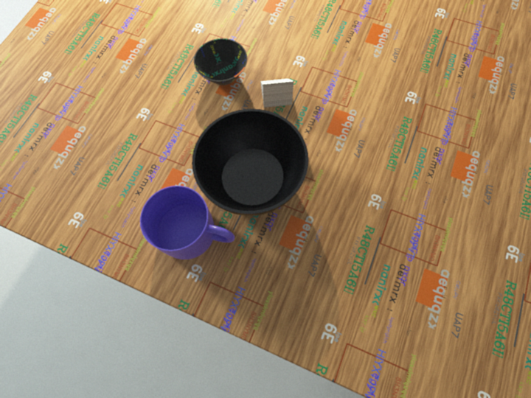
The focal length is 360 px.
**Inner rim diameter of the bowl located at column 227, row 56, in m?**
0.085

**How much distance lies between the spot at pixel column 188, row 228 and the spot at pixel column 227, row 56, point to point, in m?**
0.310

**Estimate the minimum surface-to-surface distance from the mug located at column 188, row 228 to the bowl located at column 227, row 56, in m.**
0.198

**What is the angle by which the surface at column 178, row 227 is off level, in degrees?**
0

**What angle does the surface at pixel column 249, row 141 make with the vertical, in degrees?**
38

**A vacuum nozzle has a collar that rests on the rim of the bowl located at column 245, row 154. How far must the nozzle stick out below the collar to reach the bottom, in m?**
0.061

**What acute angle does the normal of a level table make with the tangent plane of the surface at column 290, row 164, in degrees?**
36

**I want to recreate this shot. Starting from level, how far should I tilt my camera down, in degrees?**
70

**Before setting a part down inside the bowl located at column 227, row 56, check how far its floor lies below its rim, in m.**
0.033

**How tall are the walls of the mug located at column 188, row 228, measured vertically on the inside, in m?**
0.064

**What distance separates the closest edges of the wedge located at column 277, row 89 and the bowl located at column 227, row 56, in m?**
0.035

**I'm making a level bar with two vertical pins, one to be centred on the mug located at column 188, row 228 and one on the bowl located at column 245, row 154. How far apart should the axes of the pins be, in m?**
0.128

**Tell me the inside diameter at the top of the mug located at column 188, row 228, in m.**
0.085

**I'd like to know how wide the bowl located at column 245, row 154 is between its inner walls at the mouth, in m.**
0.152

